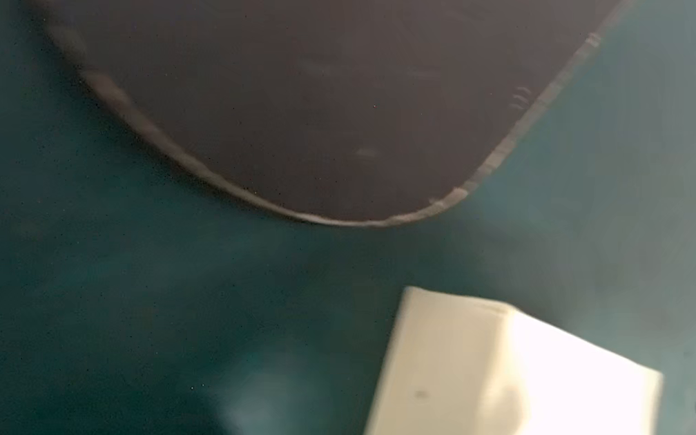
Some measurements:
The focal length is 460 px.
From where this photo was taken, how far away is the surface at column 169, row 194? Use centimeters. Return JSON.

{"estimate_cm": 9.8}

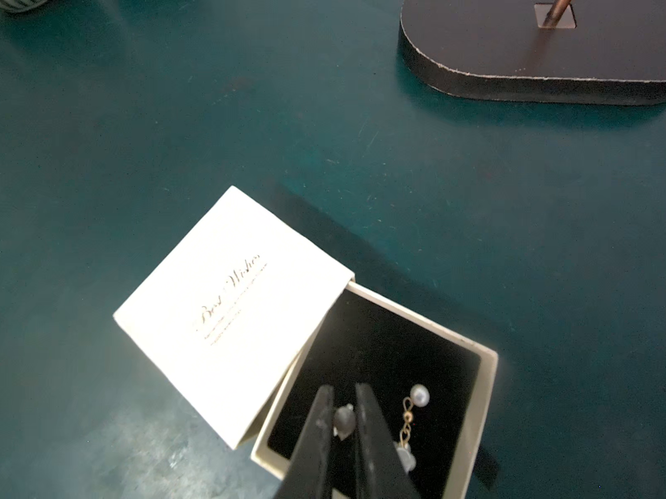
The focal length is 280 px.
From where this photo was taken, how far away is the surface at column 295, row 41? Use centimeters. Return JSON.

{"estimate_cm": 24.4}

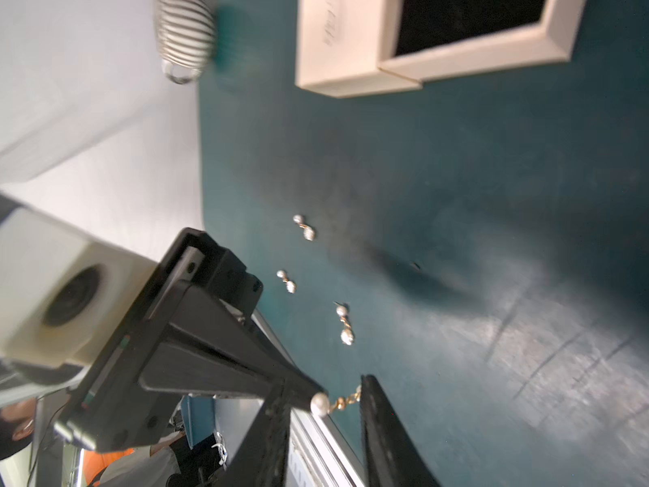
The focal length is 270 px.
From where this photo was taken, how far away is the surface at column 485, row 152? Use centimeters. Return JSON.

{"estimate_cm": 13.7}

